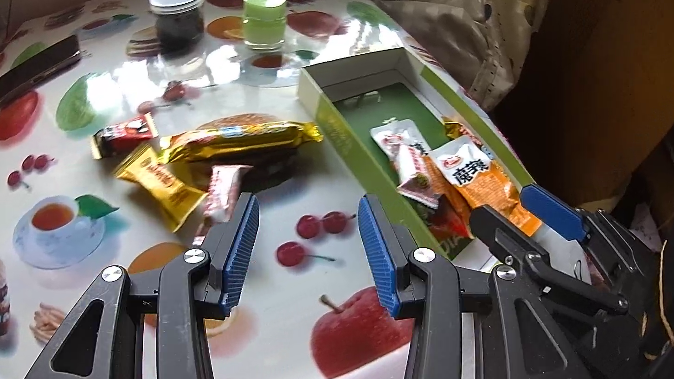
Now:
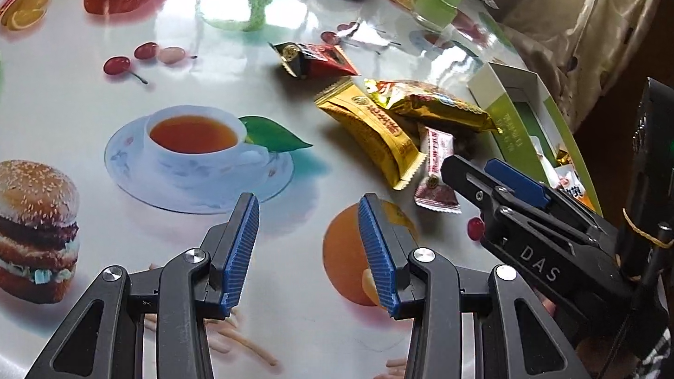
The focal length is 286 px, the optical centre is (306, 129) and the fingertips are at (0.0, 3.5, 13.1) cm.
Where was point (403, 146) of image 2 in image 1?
[174, 194]
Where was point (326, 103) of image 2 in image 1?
[123, 173]
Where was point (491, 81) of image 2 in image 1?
[308, 87]
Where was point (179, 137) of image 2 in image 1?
[44, 220]
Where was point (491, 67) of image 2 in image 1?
[306, 71]
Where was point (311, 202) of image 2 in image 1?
[116, 252]
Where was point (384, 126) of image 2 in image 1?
[158, 181]
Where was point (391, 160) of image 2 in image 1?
[163, 209]
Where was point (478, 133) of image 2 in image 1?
[297, 148]
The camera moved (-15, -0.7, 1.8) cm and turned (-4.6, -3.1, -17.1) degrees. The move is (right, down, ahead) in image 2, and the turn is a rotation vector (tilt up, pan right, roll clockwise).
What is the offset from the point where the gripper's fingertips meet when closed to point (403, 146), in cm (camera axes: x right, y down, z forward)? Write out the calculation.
In image 1: (174, 194)
Lens distortion: too large to triangulate
Estimated depth ≈ 17.1 cm
Right of the camera ≈ 6.1 cm
Down from the camera ≈ 1.1 cm
Offset = (right, down, depth) - fingertips = (6.1, 1.1, 17.1) - (0.0, 3.5, 13.1) = (6.1, -2.4, 4.0) cm
Between the fingers? no
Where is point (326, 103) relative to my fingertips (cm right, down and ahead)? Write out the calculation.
In image 1: (123, 173)
Lens distortion: too large to triangulate
Estimated depth ≈ 18.3 cm
Right of the camera = (x - centre x) * depth / focal length = (326 - 306) * 18.3 / 286 = 1.3 cm
Down from the camera = (y - centre y) * depth / focal length = (103 - 129) * 18.3 / 286 = -1.7 cm
Offset = (right, down, depth) - fingertips = (1.3, -1.7, 18.3) - (0.0, 3.5, 13.1) = (1.3, -5.2, 5.2) cm
Between the fingers? no
